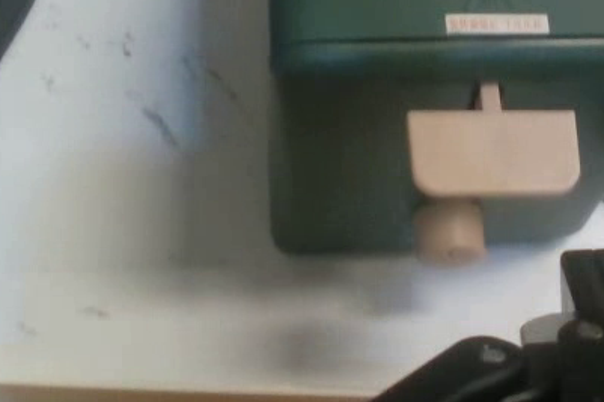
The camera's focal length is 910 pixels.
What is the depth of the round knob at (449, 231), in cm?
33.5
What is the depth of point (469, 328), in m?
0.381
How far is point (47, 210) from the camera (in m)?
0.376
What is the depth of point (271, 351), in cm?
36.4
